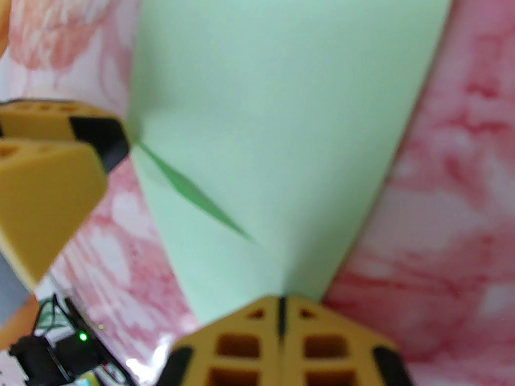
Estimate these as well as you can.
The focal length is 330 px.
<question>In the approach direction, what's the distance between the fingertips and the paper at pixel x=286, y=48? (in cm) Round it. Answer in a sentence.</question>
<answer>The approach-axis offset between the TCP and the paper at pixel x=286, y=48 is 2 centimetres.</answer>
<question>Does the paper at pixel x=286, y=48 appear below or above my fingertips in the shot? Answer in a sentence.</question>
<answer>In the shot, the paper at pixel x=286, y=48 is above the fingertips.</answer>
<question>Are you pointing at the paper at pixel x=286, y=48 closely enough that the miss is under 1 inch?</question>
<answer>No.</answer>
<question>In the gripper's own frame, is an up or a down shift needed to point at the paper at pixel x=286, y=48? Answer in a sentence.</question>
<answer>In the tool frame, pointing straight at the paper at pixel x=286, y=48 requires the gripper to move up.</answer>
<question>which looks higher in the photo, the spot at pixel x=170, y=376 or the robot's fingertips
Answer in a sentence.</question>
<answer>In the photo, the robot's fingertips appear higher than the spot at pixel x=170, y=376.</answer>
